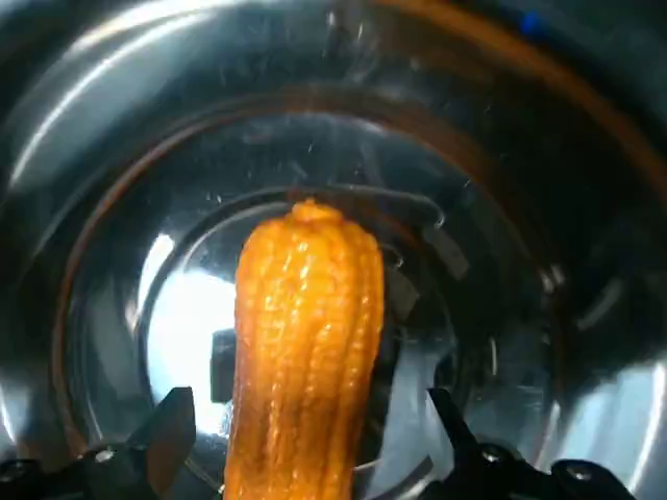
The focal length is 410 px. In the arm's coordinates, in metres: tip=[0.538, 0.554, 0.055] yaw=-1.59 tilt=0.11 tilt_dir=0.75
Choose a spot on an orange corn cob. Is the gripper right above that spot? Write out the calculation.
Orange corn cob: at (304, 336)
Going straight down, the gripper lands at: (312, 392)
Offset right in the image ≈ 0.002 m
Offset up in the image ≈ 0.029 m
Image right, in the arm's axes = (cos(yaw), sin(yaw)) = (cos(-1.59), sin(-1.59)) = (-0.019, -1.000)
Image up, in the arm's axes = (-sin(yaw), cos(yaw)) = (1.000, -0.019)
Move = offset right × image right + offset up × image up = 0.002 × (-0.019, -1.000) + 0.029 × (1.000, -0.019) = (0.029, -0.003) m
Target = tip + move = (0.538, 0.554) + (0.029, -0.003) = (0.567, 0.551) m
Length of the move = √(0.029² + (-0.003)²) = 0.029 m
Lined up (within 0.02 m)? 0.029 ≥ 0.02, so no
